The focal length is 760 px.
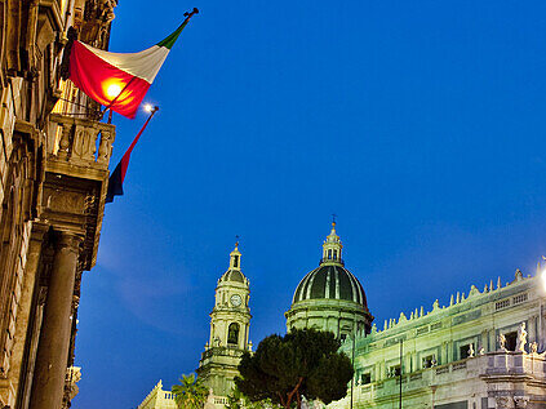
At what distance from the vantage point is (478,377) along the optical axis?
47153mm

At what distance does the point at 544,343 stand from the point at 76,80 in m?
44.1

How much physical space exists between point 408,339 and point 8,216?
55350 millimetres

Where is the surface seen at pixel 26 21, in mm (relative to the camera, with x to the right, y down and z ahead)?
(-2386, -1806, 8457)

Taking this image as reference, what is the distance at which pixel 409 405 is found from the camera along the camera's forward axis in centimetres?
5374

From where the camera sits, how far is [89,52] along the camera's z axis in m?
13.4

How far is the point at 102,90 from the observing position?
1325cm

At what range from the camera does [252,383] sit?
53.8 m

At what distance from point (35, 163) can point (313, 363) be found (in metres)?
41.6

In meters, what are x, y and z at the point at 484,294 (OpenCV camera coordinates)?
(16.46, 7.02, 57.20)

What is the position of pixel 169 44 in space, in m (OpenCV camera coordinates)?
(-1.74, -2.84, 14.62)

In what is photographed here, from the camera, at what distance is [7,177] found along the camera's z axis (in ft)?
35.1

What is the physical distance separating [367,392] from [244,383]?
11080 mm

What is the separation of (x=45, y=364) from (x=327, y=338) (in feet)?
128

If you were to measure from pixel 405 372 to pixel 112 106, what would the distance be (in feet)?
171

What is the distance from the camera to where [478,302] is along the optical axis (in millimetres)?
57457

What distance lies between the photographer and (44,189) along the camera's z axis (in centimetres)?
1658

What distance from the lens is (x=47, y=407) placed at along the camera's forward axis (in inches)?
621
